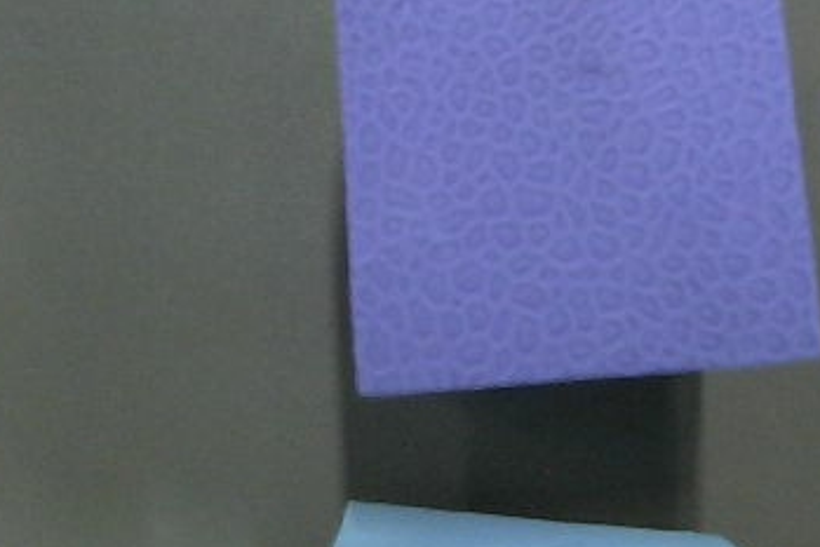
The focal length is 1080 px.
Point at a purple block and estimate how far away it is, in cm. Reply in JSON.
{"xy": [579, 186], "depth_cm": 14.2}
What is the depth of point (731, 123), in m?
0.144
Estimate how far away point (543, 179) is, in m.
0.142
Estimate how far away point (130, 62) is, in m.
0.201
